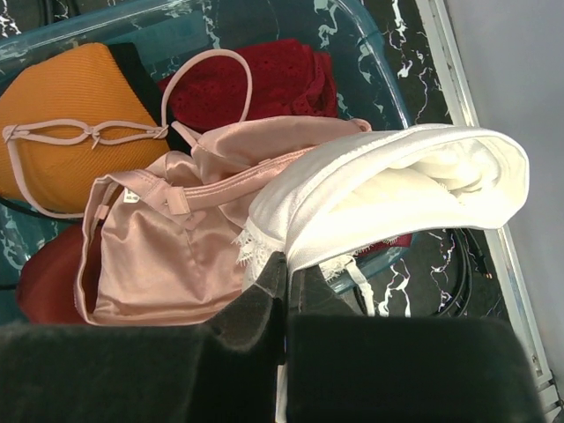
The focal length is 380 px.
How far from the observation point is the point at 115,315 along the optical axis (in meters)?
0.277

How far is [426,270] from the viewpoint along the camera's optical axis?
1.297 ft

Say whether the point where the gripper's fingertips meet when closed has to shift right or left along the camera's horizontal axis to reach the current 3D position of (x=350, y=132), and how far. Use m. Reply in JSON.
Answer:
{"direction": "right", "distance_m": 0.046}

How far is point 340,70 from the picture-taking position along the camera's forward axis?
0.383 meters

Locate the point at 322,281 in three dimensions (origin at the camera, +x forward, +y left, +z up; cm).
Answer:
(10.8, -1.2, -2.0)

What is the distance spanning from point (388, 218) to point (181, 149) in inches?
8.12

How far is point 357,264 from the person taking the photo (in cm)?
29.6

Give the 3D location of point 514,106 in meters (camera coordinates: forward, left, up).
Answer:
(0.382, -0.245, 0.111)

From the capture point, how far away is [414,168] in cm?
14.9

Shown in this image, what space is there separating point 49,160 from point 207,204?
109mm

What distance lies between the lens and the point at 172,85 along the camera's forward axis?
290 millimetres

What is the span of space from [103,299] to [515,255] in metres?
0.424

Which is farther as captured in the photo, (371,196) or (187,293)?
(187,293)

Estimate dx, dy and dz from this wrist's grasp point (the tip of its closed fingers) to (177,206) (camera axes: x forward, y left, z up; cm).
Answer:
(11.8, 7.5, 2.2)

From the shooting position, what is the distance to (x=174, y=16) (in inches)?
11.15

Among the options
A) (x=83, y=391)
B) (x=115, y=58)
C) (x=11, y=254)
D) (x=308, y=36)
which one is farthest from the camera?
(x=308, y=36)

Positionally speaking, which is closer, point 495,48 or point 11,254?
point 11,254

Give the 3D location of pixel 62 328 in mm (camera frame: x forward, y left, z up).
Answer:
(35, 19, -10)

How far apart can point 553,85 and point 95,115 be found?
15.23 inches

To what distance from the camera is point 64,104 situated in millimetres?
265

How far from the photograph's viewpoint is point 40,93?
265 millimetres

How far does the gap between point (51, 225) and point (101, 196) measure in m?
0.091

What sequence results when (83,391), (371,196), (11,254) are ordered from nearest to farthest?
(83,391) < (371,196) < (11,254)

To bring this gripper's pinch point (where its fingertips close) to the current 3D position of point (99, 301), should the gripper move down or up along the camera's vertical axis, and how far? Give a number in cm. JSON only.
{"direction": "down", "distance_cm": 4.4}

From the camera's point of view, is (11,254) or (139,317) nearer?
(139,317)

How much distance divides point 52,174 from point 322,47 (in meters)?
0.262

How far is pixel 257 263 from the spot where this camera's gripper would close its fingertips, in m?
0.016
